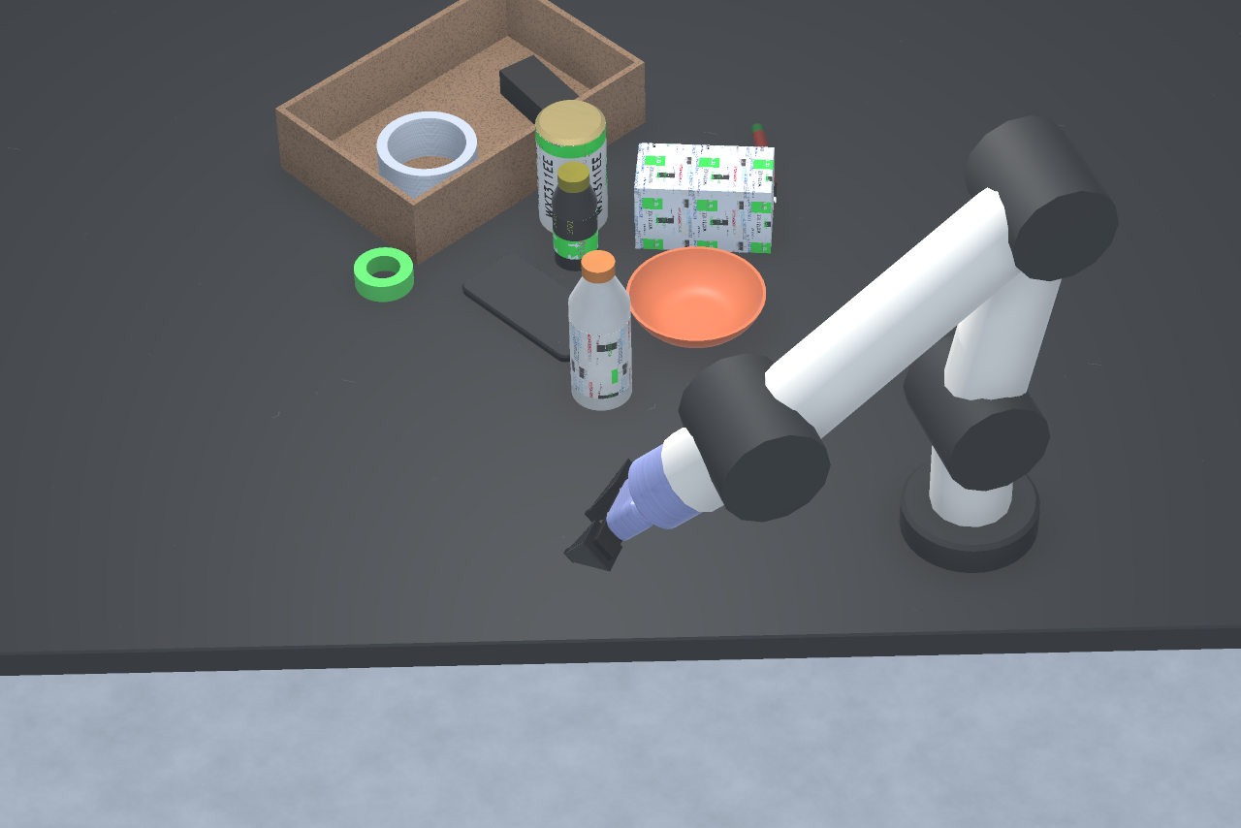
Give me the range from the camera to the spot at pixel (579,83). Answer in feet. Answer in JSON. -> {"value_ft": 12.5}
Where along the depth axis is the bowl near (696,296), counting from the camera in feet? Answer in JSON. -> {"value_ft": 11.7}
Tell me how far it is between the spot at pixel (547,28) and the box near (704,197). Answer in feet. Answer in JSON. -> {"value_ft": 1.1}
what depth is the box near (704,197) at
Answer in feet. Answer in JSON. -> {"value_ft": 11.7}
Please report the distance between the lens and the bottle near (574,216). Answer in feet. Answer in JSON. -> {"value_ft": 11.7}
depth from camera for the can near (570,143)
Answer in feet. Answer in JSON. -> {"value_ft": 11.7}
